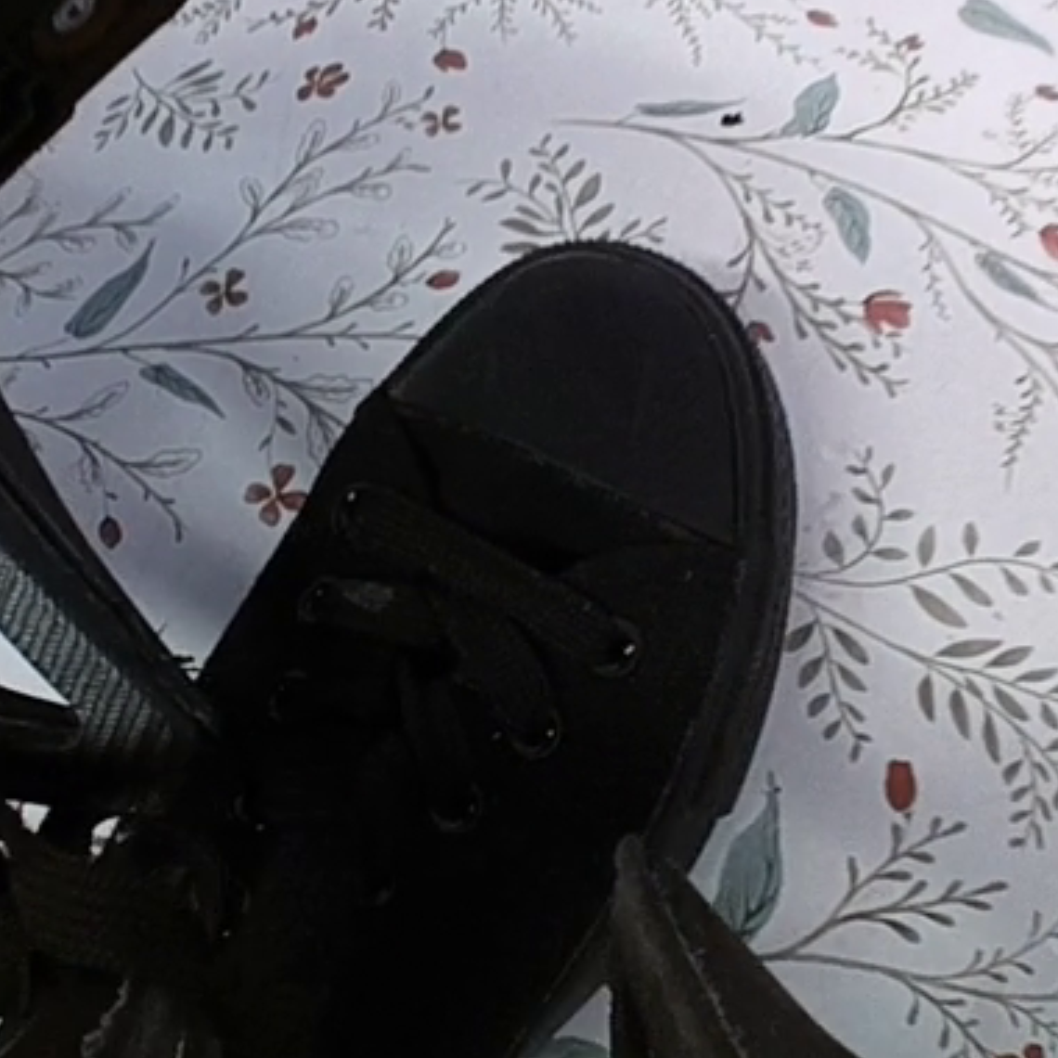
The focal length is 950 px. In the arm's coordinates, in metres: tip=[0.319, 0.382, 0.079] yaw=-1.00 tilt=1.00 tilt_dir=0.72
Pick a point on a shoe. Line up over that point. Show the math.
Shoe: pixel (496, 661)
Where the gripper would land: (473, 910)
Error right in the image ≈ 0.007 m
Error up in the image ≈ 0.036 m
Image right, in the arm's axes = (cos(yaw), sin(yaw)) = (cos(-1.00), sin(-1.00)) = (0.540, -0.841)
Image up, in the arm's axes = (-sin(yaw), cos(yaw)) = (0.841, 0.540)
Move = error right · image right + error up · image up = 0.007 · (0.540, -0.841) + 0.036 · (0.841, 0.540) = (0.034, 0.014) m
New position = tip + move = (0.319, 0.382) + (0.034, 0.014) = (0.353, 0.396) m
Length of the move = √(0.034² + 0.014²) = 0.037 m
Lined up already (within 0.02 m)? 0.037 ≥ 0.02, so no
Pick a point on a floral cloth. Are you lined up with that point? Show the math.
Floral cloth: pixel (900, 40)
Where the gripper would land: (473, 910)
Error right in the image ≈ 0.133 m
Error up in the image ≈ 0.205 m
Image right, in the arm's axes = (cos(yaw), sin(yaw)) = (cos(-1.00), sin(-1.00)) = (0.540, -0.841)
Image up, in the arm's axes = (-sin(yaw), cos(yaw)) = (0.841, 0.540)
Move = error right · image right + error up · image up = 0.133 · (0.540, -0.841) + 0.205 · (0.841, 0.540) = (0.244, -0.001) m
New position = tip + move = (0.319, 0.382) + (0.244, -0.001) = (0.563, 0.381) m
Length of the move = √(0.244² + (-0.001)²) = 0.244 m
Lined up (within 0.02 m)? 0.244 ≥ 0.02, so no
